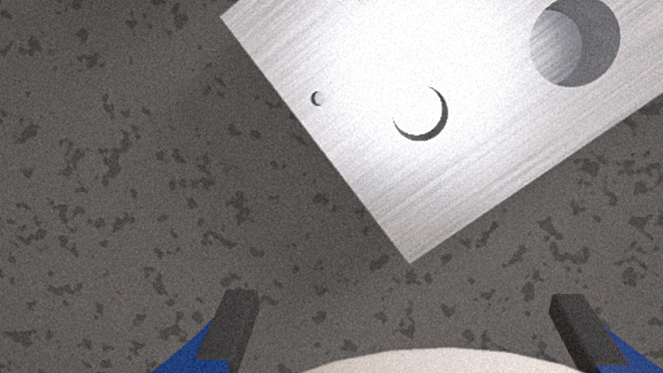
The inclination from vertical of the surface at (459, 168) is 90 degrees.
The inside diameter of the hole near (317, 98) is 5 mm.
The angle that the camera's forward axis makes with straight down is 14 degrees.
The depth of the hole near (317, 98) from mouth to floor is 8 mm.
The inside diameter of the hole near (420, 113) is 18 mm.
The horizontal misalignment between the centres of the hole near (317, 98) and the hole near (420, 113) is 32 mm.
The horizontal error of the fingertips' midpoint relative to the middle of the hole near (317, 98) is 61 mm.
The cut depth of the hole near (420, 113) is 22 mm.
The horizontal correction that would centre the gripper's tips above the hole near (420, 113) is 50 mm.
